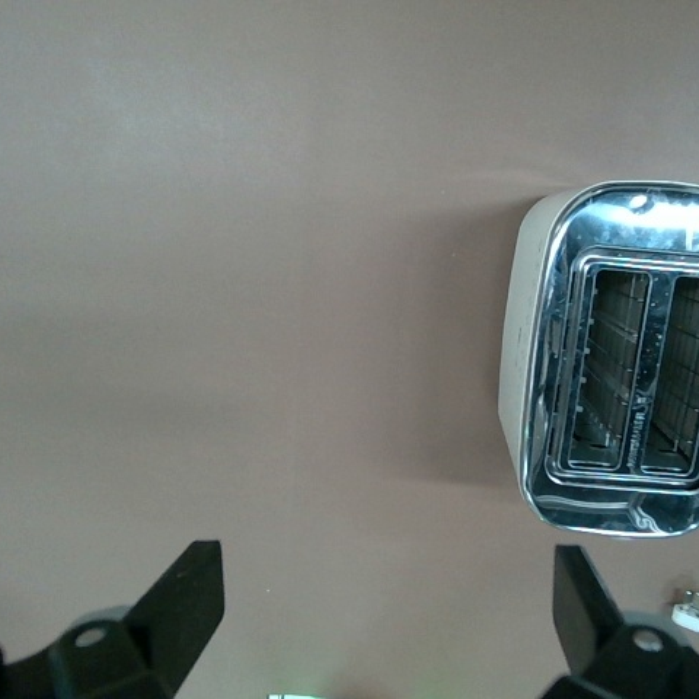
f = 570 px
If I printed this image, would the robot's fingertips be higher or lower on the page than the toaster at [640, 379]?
lower

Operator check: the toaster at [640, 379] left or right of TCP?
right

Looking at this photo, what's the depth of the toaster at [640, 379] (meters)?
0.380 meters

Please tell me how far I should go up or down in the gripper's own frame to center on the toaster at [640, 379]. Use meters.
up: 0.016 meters

